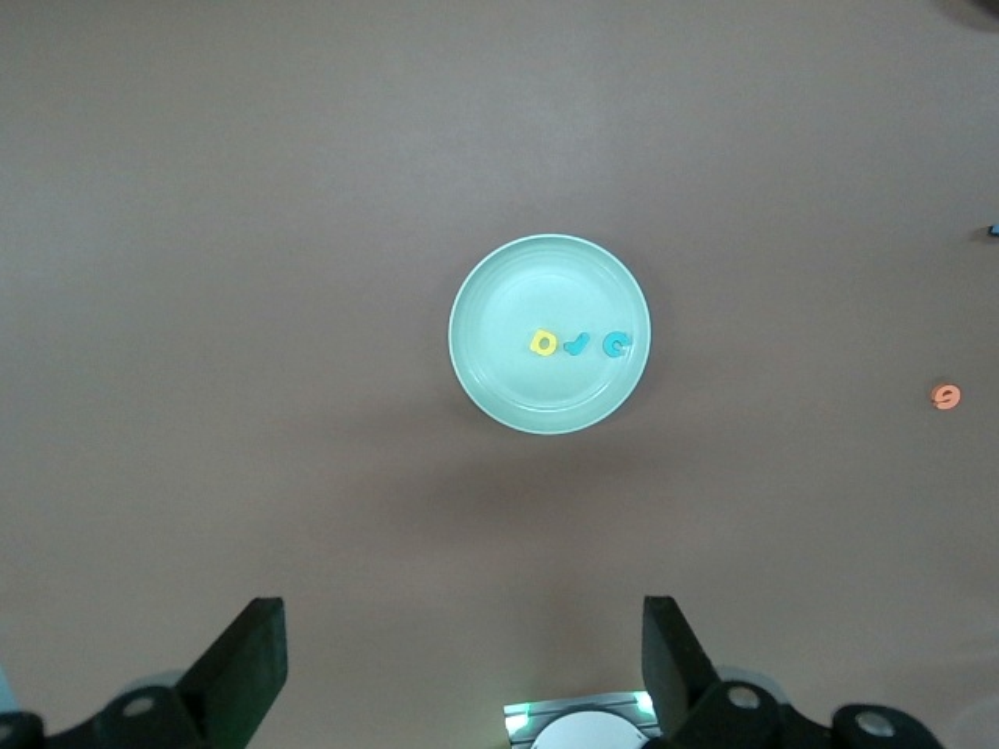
1. Give me the width of the green plate, please. Reply in plain English.
Probably around 198 mm.
